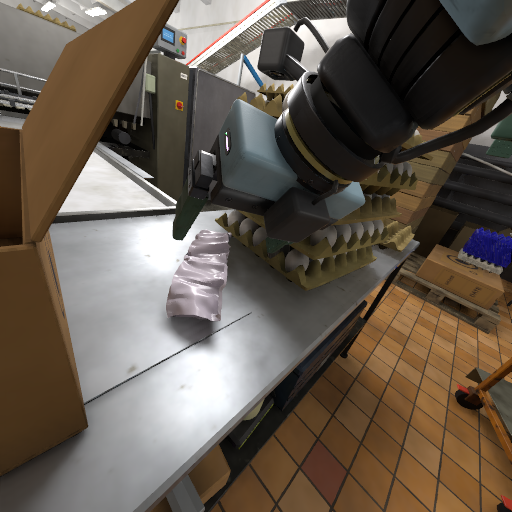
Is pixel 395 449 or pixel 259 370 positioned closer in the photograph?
pixel 259 370

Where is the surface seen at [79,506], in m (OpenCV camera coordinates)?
(-0.111, 0.158, 0.139)

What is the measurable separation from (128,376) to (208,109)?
2560mm

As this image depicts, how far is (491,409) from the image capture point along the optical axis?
0.94 meters

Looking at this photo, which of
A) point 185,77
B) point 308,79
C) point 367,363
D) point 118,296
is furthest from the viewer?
point 185,77

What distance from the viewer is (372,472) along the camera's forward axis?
770mm

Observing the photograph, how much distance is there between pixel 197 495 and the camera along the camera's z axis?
1.234 feet

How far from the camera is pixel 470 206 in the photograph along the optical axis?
2.88 m

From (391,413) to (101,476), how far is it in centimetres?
121.0

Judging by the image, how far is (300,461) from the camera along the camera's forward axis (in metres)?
0.75

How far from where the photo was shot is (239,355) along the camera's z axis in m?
0.26

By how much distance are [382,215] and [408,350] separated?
52.04 inches

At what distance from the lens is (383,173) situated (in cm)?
34.5

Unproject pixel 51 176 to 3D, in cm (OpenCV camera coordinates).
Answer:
(-9.8, -3.8, 10.6)

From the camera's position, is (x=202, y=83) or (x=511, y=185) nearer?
(x=202, y=83)

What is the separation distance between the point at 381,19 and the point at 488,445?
156.6cm

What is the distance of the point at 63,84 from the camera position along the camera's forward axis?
0.593 ft

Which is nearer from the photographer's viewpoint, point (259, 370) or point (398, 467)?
point (259, 370)

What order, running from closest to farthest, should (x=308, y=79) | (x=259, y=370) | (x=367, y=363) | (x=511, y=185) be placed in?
(x=308, y=79) < (x=259, y=370) < (x=367, y=363) < (x=511, y=185)

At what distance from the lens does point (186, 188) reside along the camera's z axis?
0.551ft

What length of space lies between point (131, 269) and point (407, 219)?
2.31m

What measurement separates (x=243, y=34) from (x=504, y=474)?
524.4 centimetres

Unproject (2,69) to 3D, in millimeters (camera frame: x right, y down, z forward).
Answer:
(-1462, -1076, 1267)
